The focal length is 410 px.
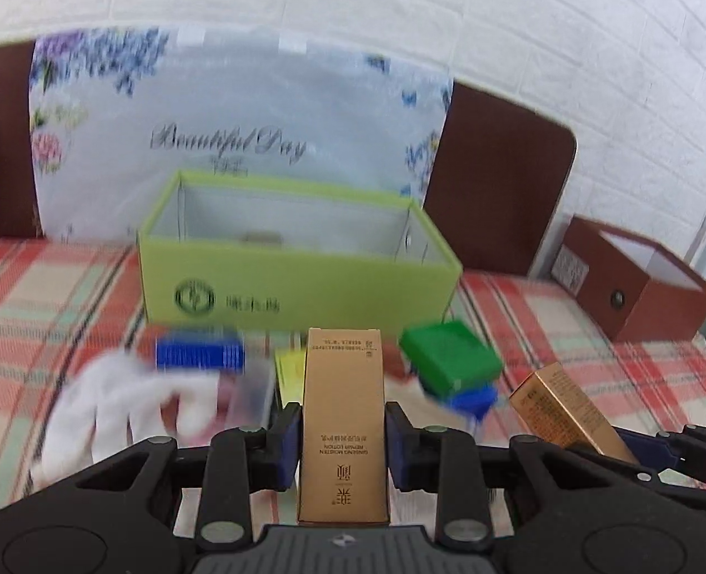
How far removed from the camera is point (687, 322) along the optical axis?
52.6 centimetres

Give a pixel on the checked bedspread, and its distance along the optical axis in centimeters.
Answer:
[4,318], 29.2 centimeters

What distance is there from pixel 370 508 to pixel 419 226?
0.377 meters

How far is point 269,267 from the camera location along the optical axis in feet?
1.078

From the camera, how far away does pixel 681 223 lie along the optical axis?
658mm

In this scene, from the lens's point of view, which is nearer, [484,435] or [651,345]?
[484,435]

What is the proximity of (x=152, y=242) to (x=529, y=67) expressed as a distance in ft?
1.603

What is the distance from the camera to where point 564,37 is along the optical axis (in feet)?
1.409

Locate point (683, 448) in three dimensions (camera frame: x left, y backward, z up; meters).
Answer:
(-0.181, -0.157, -0.083)

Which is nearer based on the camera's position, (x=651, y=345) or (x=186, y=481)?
(x=186, y=481)

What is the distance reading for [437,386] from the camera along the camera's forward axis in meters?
0.280

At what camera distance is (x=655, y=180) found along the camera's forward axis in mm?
585

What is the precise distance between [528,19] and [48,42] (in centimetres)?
57.3

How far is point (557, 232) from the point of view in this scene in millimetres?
598

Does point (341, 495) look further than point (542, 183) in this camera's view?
No

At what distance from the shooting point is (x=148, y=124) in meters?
0.385

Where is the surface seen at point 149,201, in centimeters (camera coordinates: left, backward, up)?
(23.7, -43.6, 10.3)

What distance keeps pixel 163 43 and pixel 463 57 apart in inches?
13.47
